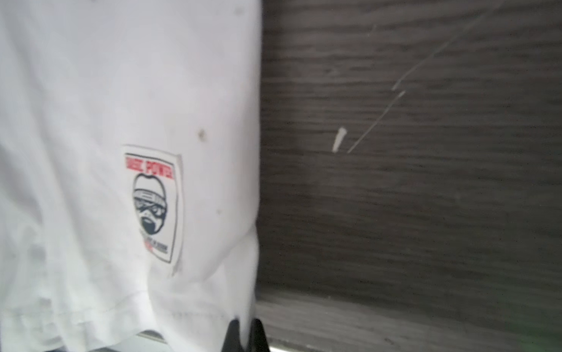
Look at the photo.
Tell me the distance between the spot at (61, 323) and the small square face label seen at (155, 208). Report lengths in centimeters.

About 12.3 centimetres

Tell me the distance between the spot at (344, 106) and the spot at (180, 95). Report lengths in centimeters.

About 5.4 centimetres

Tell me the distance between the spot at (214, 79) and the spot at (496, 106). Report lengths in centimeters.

About 8.2 centimetres

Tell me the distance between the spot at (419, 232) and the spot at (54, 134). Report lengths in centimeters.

About 14.8 centimetres

